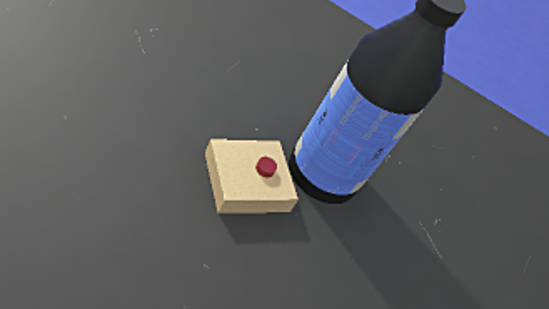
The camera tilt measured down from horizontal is 46°.
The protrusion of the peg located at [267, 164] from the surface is 0.7cm.
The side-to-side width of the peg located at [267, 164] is 1.7cm.
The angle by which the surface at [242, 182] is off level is 0°.
